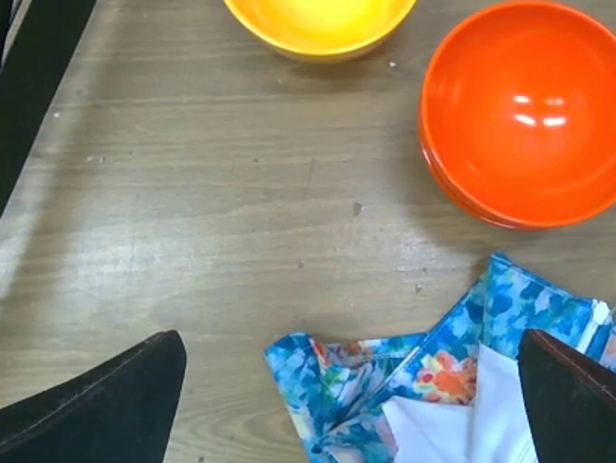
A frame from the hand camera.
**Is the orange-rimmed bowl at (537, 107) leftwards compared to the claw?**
No

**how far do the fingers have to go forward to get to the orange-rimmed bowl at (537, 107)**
17.8 cm

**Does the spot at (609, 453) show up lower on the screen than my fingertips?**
Yes

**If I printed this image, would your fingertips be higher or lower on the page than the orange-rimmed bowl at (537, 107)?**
Lower

